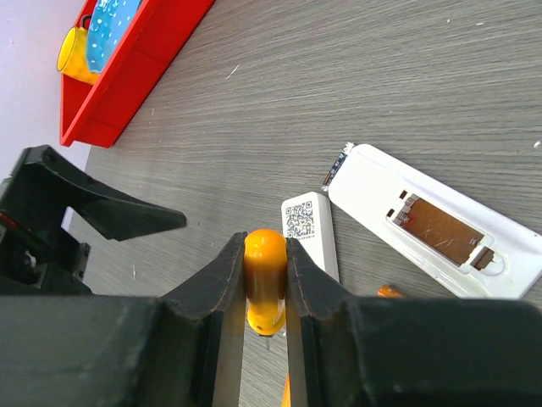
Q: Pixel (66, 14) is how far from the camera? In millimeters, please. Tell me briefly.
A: Measured from the camera, pixel (66, 14) is 670 millimeters away.
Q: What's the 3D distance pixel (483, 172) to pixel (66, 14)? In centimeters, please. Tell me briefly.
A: In the real scene, pixel (483, 172) and pixel (66, 14) are separated by 81.2 centimeters, point to point.
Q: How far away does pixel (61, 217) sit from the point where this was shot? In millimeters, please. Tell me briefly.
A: The distance between the lens and pixel (61, 217) is 251 millimeters.
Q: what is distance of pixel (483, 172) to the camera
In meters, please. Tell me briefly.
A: From the lens, pixel (483, 172) is about 0.194 meters away.
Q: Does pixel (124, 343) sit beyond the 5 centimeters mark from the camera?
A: nope
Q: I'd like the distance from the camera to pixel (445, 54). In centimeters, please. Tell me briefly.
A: The z-distance from the camera to pixel (445, 54) is 22.4 centimeters.
